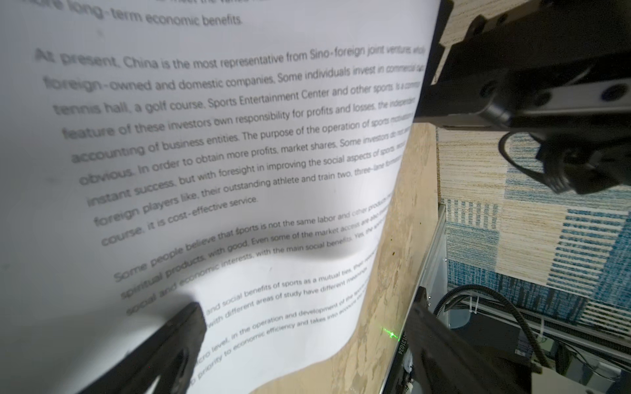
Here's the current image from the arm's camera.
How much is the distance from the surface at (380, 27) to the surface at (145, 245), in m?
About 0.117 m, straight-line.

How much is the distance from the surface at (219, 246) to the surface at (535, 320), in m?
About 0.795 m, straight-line.

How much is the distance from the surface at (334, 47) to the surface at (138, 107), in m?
About 0.072 m, straight-line.

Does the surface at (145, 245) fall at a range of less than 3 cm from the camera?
No

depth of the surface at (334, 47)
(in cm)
Estimated at 8.6 cm.

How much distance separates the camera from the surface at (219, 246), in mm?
94 mm, roughly.

